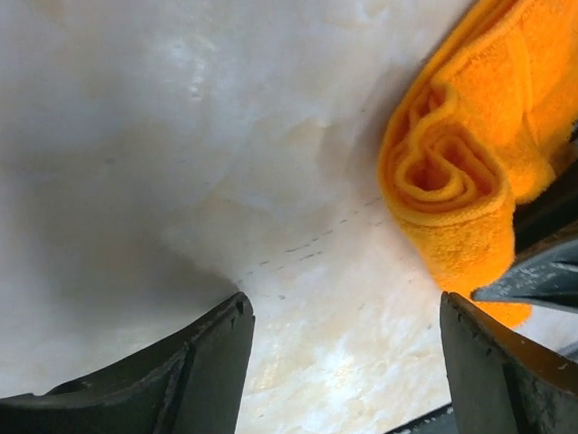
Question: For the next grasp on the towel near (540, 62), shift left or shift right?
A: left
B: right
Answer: B

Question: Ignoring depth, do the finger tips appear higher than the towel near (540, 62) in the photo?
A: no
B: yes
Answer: A

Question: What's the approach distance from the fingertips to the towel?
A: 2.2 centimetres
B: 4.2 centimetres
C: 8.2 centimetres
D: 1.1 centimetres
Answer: C

